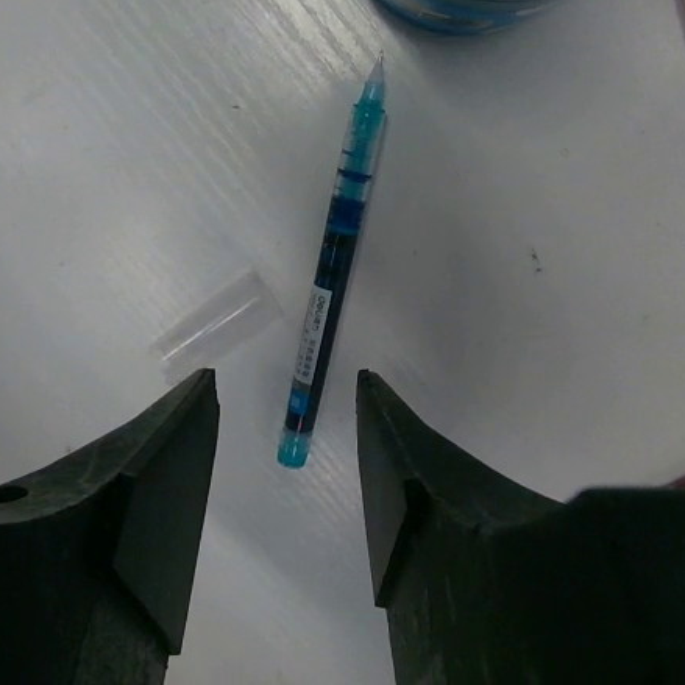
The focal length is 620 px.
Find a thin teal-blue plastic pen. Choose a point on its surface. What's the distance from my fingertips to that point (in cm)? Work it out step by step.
Where the fingertips would meet: pixel (284, 384), depth: about 14.9 cm
Thin teal-blue plastic pen: pixel (334, 248), depth: about 17.1 cm
Ahead = object depth - fingertip depth = 17.1 - 14.9 = 2.2 cm
Right of the fingertips: about 1.3 cm
Down from the fingertips: about -3.5 cm
Total distance = sqrt(ahead^2 + right^2 + down^2) = sqrt(2.2^2 + 1.3^2 + (-3.5)^2) = 4.3 cm
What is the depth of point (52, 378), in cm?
19.6
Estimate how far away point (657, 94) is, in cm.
15.8
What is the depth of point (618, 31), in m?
0.154
